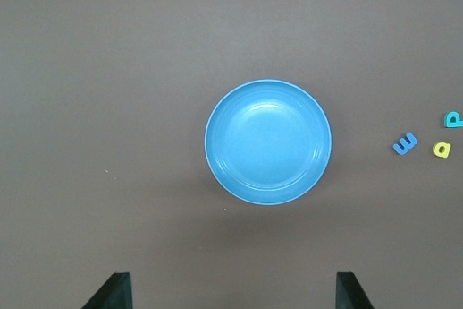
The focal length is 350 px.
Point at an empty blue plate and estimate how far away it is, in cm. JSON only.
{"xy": [269, 141], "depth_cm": 55.7}
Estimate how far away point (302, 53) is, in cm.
54.1
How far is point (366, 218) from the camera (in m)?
0.584
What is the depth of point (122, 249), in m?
0.592
